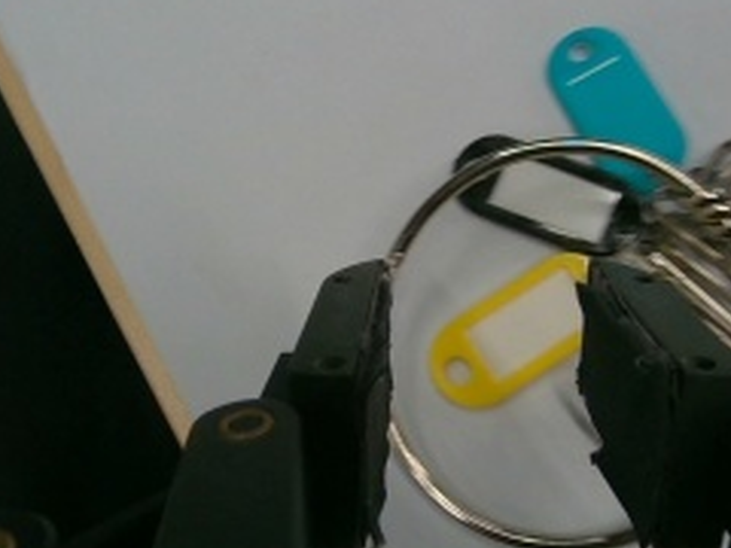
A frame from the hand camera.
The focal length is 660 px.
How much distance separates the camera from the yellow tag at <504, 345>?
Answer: Maybe 6.1 inches.
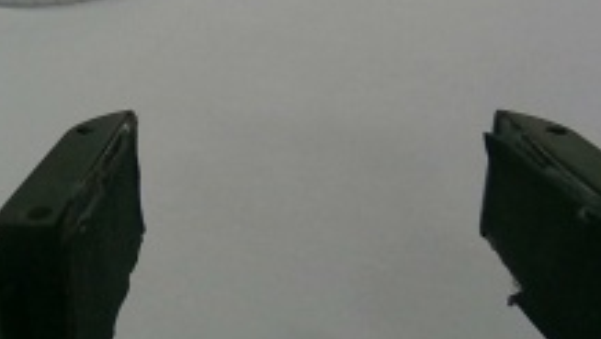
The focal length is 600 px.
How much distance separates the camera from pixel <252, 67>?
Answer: Maybe 8.4 inches.
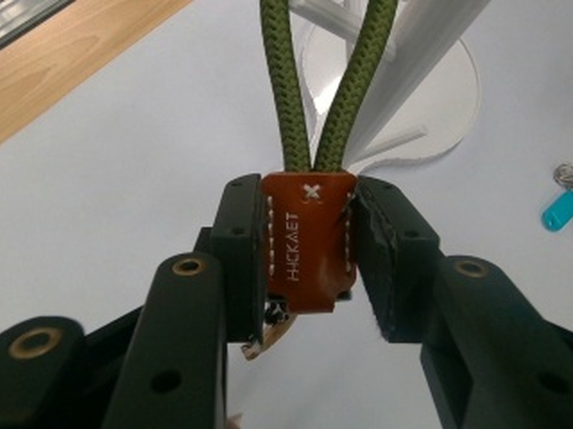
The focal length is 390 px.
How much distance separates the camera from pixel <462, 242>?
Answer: Maybe 13.1 inches.
